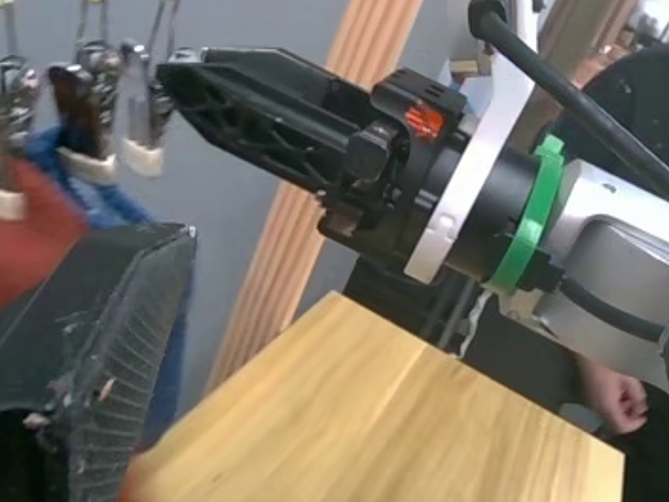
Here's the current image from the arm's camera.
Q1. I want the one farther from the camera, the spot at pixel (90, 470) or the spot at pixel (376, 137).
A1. Farther: the spot at pixel (376, 137)

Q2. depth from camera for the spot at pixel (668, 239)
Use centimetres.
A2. 22.7 cm, roughly.

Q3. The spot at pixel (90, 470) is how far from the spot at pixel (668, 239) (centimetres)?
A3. Estimated: 20.4 cm.

